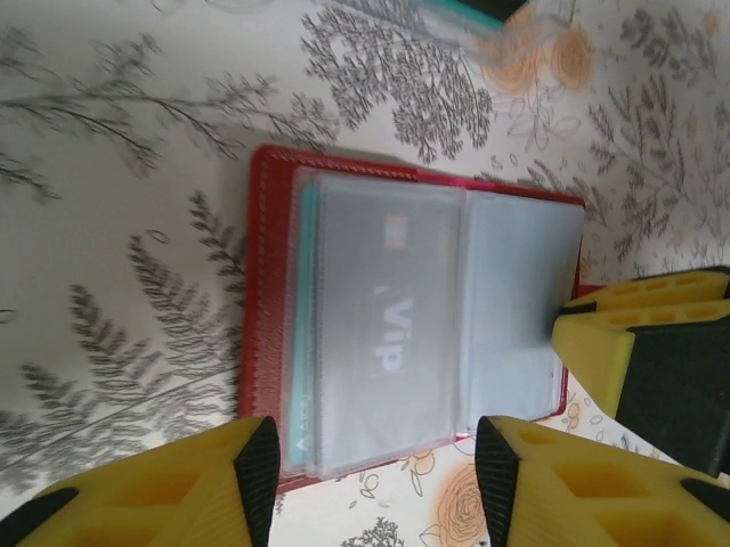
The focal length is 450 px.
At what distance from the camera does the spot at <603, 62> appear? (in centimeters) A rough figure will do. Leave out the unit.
21
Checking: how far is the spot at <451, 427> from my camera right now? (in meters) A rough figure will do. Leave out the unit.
0.17
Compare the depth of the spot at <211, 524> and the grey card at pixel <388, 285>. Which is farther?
grey card at pixel <388, 285>
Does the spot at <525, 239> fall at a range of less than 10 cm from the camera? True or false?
false
